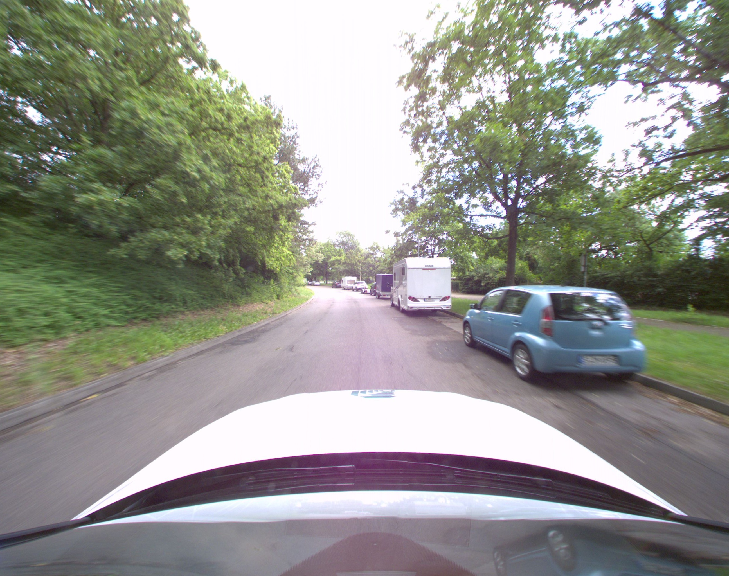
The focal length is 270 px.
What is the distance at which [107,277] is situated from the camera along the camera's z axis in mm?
6936

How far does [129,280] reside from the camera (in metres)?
7.44

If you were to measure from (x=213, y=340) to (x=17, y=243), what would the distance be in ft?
15.5

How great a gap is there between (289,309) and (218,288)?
476 centimetres

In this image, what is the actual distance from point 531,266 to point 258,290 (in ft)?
105

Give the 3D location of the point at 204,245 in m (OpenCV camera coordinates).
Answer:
(-4.22, -1.03, 6.95)

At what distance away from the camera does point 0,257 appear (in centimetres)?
566

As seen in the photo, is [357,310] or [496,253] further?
[496,253]

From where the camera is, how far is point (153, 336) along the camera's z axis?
20.1 feet

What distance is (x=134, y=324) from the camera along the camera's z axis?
21.7ft

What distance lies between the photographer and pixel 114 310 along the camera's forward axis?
631cm

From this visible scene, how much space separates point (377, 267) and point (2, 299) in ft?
144

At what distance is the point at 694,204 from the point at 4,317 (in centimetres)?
2885

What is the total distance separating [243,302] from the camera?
44.0 ft

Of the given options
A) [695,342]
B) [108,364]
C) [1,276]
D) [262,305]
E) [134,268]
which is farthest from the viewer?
[262,305]

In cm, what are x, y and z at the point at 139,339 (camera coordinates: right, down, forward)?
(-491, 112, 581)

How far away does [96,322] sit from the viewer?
582 cm

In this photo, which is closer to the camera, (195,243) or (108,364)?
(108,364)

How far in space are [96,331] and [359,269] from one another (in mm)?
55195

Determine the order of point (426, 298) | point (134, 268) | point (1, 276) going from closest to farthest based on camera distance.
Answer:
point (1, 276)
point (134, 268)
point (426, 298)

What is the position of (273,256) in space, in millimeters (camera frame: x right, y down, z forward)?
(-5320, -1653, 15128)

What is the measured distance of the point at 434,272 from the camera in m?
12.9

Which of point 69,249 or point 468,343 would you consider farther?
point 69,249
